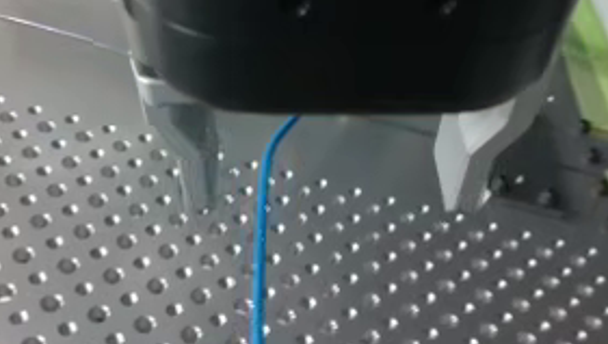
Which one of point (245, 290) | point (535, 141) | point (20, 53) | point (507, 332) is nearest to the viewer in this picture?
point (245, 290)

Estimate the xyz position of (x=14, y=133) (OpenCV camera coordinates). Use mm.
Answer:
(-150, -20, 336)

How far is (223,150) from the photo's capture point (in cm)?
36.4

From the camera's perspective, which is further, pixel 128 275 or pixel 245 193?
pixel 245 193

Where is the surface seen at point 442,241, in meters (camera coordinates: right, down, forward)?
(0.075, 0.038, 0.360)

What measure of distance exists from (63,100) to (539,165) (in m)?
0.29

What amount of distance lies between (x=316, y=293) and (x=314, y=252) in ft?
0.08

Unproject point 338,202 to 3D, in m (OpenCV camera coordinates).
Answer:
(0.019, 0.017, 0.365)

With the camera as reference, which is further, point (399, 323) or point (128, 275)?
point (399, 323)

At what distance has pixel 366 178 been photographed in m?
0.38

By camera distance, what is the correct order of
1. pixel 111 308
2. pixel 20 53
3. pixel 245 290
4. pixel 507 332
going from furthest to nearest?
1. pixel 20 53
2. pixel 507 332
3. pixel 245 290
4. pixel 111 308

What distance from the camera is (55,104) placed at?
1.169 ft

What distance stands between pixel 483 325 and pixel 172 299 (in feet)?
0.50

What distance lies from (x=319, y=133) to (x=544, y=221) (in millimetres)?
141

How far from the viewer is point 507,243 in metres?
0.37

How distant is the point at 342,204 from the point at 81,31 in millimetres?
196

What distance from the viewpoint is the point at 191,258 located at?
1.019 ft

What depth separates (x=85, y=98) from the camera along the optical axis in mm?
365

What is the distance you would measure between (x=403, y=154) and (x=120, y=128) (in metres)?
0.17

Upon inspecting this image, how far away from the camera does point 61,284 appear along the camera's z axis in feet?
0.93

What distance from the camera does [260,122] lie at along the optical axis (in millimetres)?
388

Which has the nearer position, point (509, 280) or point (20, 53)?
point (509, 280)

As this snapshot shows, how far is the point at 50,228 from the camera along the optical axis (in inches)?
11.91
